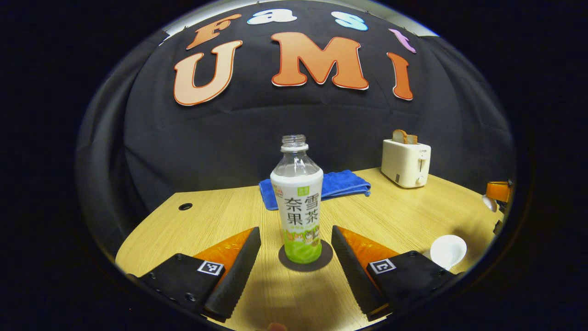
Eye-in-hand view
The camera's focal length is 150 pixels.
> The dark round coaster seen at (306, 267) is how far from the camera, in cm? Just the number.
19.0
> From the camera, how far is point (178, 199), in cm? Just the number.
45.1
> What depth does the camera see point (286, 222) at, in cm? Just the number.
17.3
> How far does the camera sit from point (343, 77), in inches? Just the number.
17.8
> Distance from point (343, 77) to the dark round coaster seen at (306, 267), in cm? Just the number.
67.7
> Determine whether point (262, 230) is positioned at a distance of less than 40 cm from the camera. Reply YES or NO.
YES
